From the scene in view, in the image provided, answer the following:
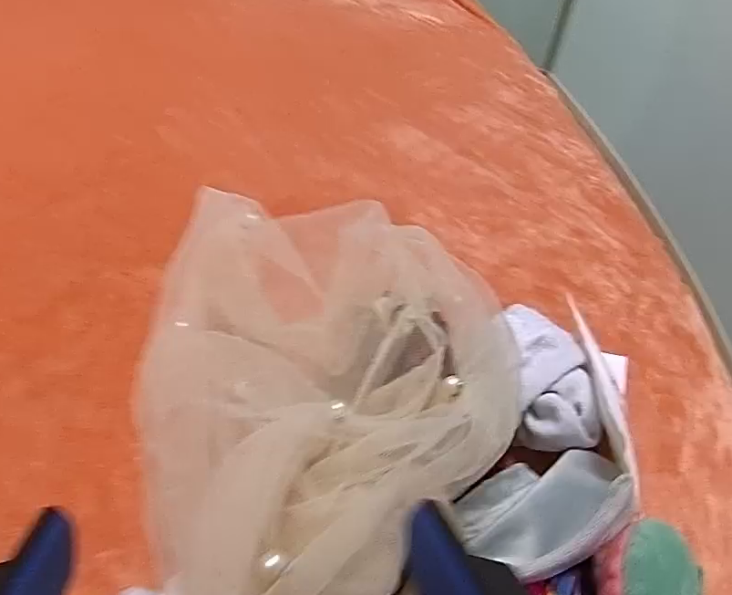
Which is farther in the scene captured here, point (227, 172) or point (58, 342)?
point (227, 172)

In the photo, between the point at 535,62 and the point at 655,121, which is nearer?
the point at 655,121

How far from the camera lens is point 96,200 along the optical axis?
0.910 ft

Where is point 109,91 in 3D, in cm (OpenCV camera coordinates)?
(-17.7, -15.5, 36.0)

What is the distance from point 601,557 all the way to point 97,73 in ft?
1.442

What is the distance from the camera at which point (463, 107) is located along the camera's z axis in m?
0.473

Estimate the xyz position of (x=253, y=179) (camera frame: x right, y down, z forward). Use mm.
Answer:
(-64, -70, 323)

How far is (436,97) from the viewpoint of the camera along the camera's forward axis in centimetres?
47.0

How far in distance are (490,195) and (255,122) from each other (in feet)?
0.548

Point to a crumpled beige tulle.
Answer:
[319,424]

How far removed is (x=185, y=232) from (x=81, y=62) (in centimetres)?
23.2

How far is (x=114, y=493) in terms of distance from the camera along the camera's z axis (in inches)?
6.95

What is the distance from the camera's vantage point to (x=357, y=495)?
0.457 ft

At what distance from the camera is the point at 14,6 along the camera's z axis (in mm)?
456

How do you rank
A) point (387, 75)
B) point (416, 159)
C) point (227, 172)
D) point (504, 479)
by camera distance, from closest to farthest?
1. point (504, 479)
2. point (227, 172)
3. point (416, 159)
4. point (387, 75)

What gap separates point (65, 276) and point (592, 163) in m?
0.446

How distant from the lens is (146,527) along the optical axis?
172 millimetres

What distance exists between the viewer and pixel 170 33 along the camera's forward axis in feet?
1.475
